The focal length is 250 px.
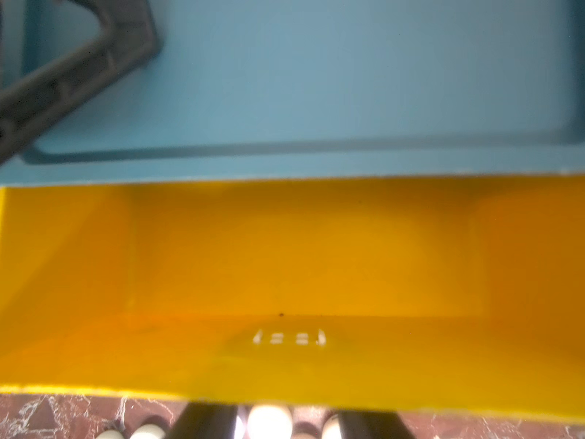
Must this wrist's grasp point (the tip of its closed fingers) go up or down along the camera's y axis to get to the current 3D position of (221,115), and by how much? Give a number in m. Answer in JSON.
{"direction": "up", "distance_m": 0.079}

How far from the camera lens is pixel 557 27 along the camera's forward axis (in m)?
0.06

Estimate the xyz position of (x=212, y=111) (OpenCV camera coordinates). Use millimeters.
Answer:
(-25, -31, 74)

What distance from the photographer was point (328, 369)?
7.7 cm

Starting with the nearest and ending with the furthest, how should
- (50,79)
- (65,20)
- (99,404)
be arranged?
1. (50,79)
2. (65,20)
3. (99,404)

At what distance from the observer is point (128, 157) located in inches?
2.96

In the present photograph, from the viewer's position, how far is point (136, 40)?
7.1cm

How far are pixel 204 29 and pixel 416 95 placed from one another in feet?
0.22

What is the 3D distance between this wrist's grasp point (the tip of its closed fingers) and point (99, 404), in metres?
0.37

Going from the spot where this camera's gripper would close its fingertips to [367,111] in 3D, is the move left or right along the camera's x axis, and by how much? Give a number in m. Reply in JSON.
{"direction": "right", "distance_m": 0.023}

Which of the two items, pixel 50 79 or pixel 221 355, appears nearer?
pixel 50 79

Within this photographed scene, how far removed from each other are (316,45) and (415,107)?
0.03m

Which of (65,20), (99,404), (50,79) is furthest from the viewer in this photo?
(99,404)

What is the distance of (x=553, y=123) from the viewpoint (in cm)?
6.3

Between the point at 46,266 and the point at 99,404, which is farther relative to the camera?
the point at 99,404

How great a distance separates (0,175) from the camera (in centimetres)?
7.5

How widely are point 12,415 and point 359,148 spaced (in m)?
0.53

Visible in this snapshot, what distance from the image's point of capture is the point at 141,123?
0.08 metres

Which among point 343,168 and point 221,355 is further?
point 221,355

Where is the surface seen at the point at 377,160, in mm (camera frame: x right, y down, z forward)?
(22, -15, 66)

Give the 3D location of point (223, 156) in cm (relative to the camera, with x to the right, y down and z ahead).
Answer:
(-2.1, -1.8, 7.3)

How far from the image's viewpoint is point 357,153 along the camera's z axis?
6.6 centimetres

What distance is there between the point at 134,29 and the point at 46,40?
0.128ft

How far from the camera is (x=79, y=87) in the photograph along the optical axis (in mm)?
62

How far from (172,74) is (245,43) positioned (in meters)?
0.03

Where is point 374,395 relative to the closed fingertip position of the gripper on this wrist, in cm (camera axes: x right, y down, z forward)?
(2.3, -0.8, -3.3)

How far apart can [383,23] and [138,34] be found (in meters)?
0.07
